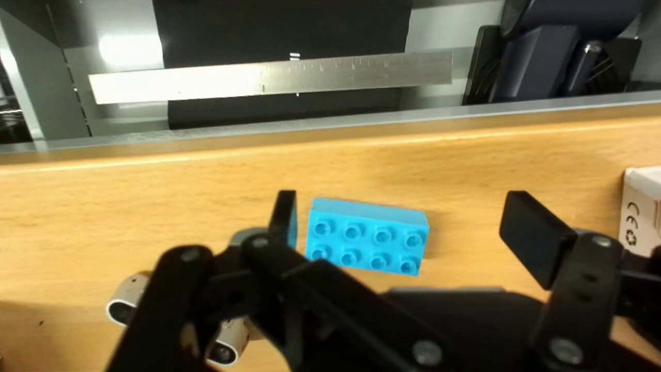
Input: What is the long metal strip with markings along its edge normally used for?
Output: Measuring lengths and drawing straight lines.
Input: I need the length of the object at x=366, y=238. Measure in centimetres.
Output: 6.5
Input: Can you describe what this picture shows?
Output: A black gripper is held over a wooden surface with a blue studded toy brick on it, while a metal ruler lies in a grey area beyond the wood.
Input: Quick one: is the object at x=366, y=238 under 7cm wide?
Output: Yes.
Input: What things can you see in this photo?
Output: A toy brick, a metal ruler, some small light-coloured cylindrical pieces, part of a box with printed symbols, and black gripper fingers.
